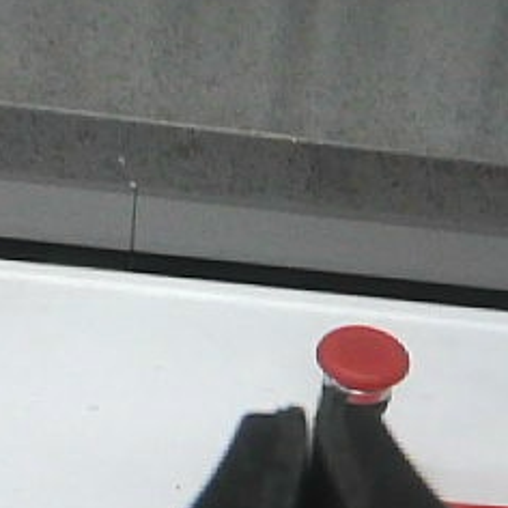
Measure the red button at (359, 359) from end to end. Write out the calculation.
True size ≈ 3.7 cm
Endpoints: (317, 359), (407, 359)
Size in pixels = 407 − 317 = 90 px
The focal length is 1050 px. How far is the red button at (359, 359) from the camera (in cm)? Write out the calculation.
Distance = focal length × true size / size in pixels = 1050 × 3.7 / 90 = 43.2 cm
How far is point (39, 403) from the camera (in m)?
0.492
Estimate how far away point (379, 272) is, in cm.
60.9
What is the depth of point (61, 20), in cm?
64.9
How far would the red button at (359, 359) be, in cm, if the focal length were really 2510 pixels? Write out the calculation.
Distance = focal length × true size / size in pixels = 2510 × 3.7 / 90 = 103.2 cm
